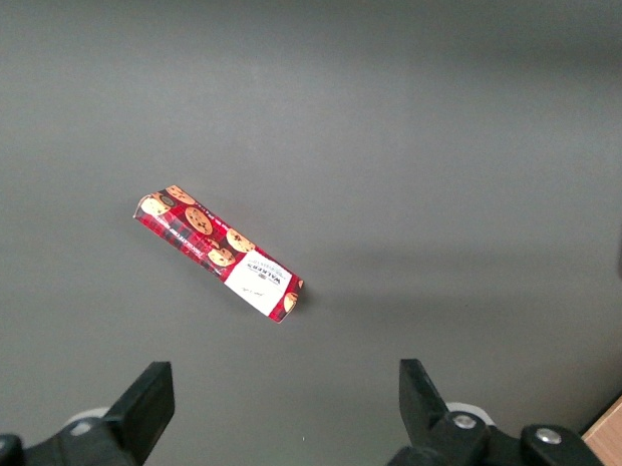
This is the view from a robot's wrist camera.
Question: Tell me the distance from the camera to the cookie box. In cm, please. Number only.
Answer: 49.7

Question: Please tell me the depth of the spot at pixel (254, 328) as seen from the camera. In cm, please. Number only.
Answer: 58.4

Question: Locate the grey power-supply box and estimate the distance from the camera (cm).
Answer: No grey power-supply box visible.

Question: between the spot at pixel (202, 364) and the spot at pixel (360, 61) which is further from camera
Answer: spot at pixel (202, 364)

